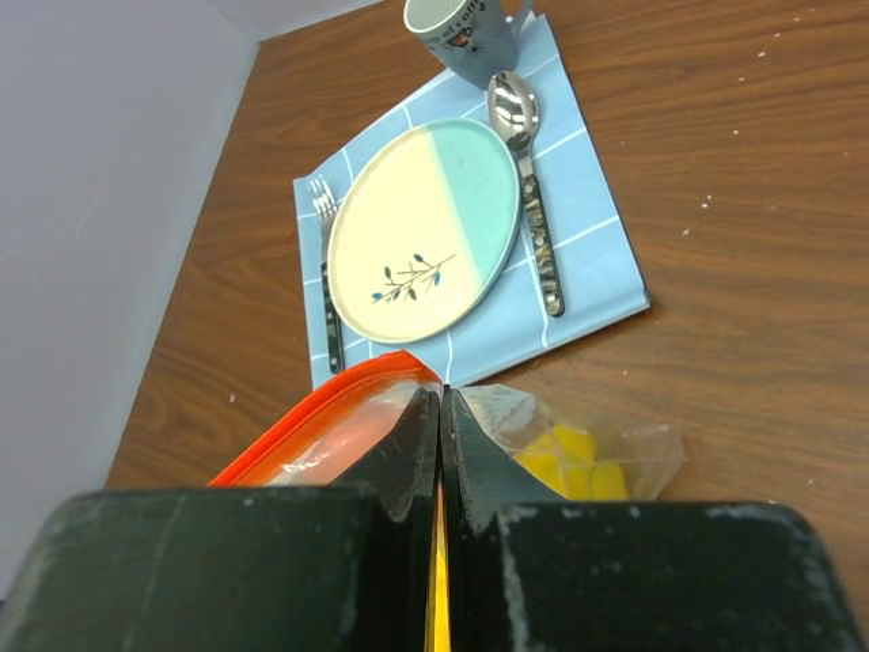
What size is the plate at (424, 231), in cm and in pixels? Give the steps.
True size ≈ 20.4 cm
Edge pixels: (370, 338), (478, 123)
Size in pixels = √((478 − 370)² + (338 − 123)²) = 241 px
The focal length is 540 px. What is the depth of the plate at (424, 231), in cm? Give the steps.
Depth = focal length × true size ÷ size in pixels = 540 × 20.4 ÷ 241 = 45.7 cm
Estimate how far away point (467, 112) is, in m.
0.473
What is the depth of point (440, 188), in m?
0.461
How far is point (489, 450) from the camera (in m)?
0.097
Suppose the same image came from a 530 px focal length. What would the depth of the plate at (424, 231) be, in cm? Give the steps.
Depth = focal length × true size ÷ size in pixels = 530 × 20.4 ÷ 241 = 44.9 cm
